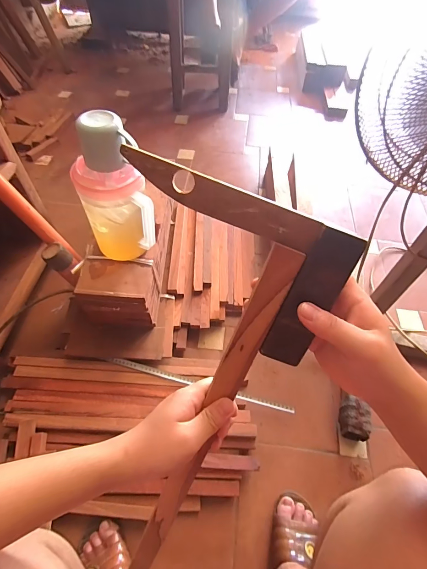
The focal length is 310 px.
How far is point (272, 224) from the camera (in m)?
0.270
